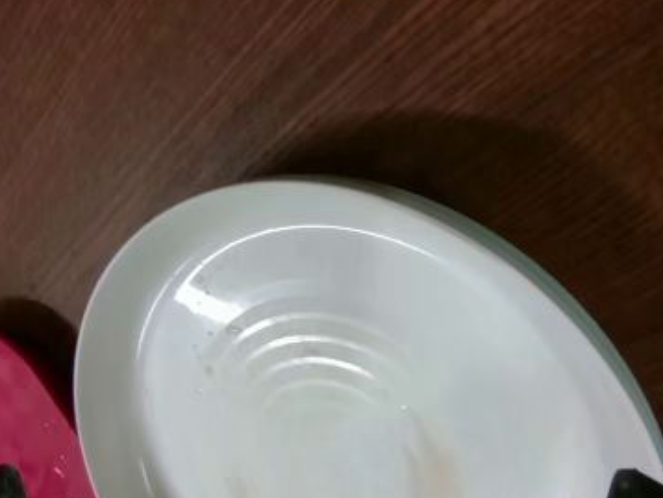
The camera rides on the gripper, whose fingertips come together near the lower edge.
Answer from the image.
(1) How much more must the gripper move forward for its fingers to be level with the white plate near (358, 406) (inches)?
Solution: Approximately 3.2 in
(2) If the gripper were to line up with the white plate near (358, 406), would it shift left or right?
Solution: Right
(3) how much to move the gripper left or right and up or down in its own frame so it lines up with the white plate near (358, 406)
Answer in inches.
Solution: Right 0.5 in and down 1.7 in
